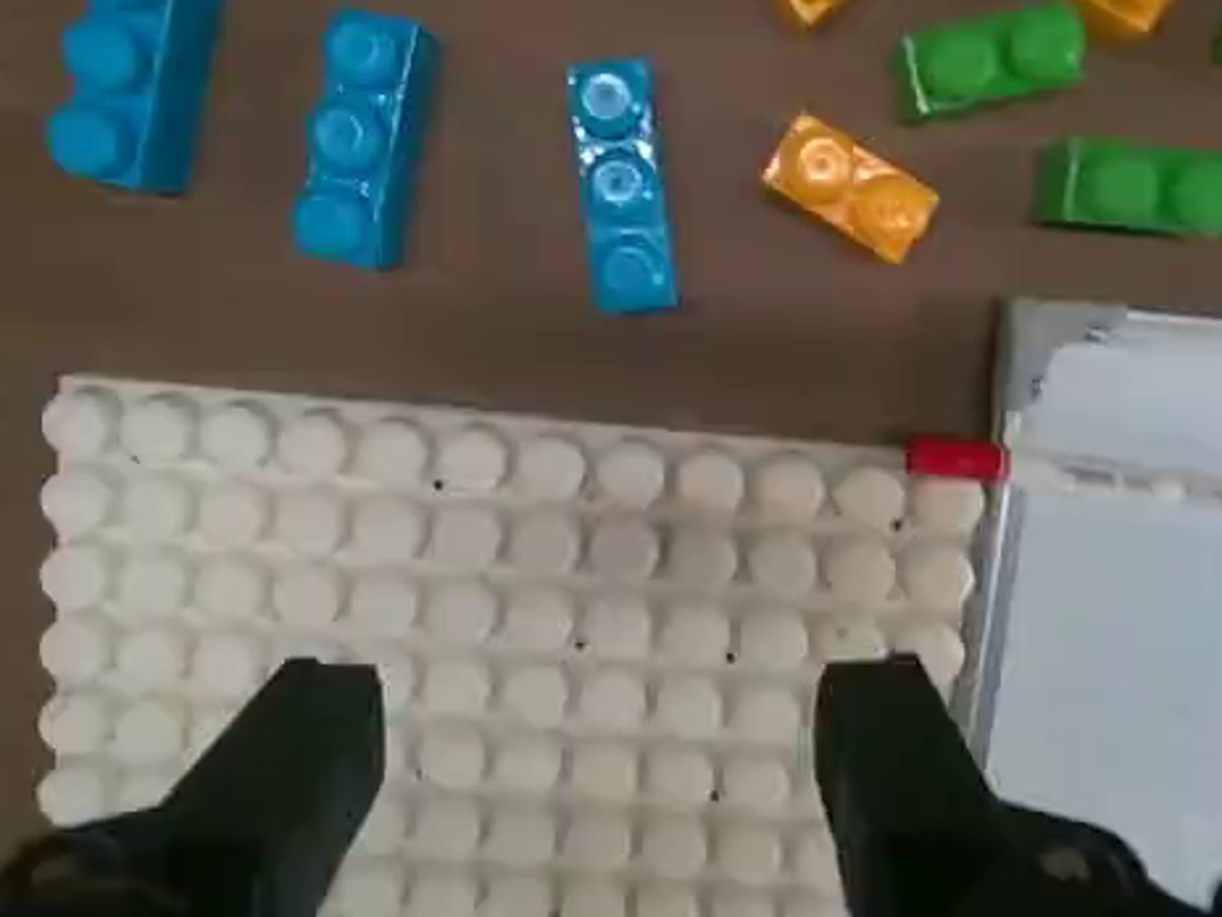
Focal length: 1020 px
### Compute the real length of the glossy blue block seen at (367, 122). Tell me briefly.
0.090 m end to end.

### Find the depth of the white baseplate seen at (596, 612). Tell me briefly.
About 0.410 m from the camera.

